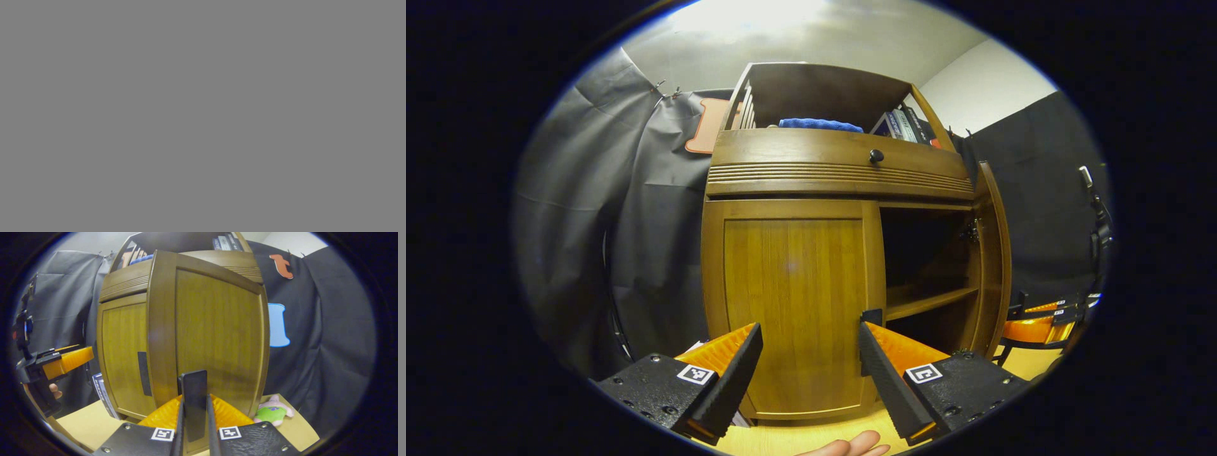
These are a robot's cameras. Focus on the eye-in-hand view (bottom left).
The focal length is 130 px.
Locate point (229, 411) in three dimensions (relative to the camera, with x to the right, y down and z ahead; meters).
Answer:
(0.033, 0.079, 0.108)

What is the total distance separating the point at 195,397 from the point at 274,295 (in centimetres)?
79.1

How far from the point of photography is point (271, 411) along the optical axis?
37.1 centimetres

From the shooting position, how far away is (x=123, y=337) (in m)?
0.33

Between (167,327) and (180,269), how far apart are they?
0.11m

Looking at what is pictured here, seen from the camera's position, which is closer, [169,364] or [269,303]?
[169,364]

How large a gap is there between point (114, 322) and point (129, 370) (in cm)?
18.5

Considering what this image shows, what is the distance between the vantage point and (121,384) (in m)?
0.34

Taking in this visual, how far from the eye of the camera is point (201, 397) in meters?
0.15

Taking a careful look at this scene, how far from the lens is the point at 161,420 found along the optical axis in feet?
0.29

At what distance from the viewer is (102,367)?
34.4cm

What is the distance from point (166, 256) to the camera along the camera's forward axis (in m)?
0.14

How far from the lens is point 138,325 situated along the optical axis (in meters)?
0.32

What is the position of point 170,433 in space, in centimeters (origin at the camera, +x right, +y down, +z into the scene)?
(-2.0, 7.4, 6.5)

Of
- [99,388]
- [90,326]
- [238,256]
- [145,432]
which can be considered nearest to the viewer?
[145,432]

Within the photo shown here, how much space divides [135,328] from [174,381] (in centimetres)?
24.3

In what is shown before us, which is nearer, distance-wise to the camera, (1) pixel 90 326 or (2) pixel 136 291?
(2) pixel 136 291

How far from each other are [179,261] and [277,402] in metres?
0.69

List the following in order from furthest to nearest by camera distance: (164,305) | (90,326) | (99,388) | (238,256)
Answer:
(90,326)
(99,388)
(238,256)
(164,305)

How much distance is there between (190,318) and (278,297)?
0.74m

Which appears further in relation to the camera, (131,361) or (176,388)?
(131,361)

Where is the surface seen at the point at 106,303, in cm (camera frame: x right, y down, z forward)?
(-32.1, -16.4, 31.3)

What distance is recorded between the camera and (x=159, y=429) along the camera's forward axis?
0.07 metres
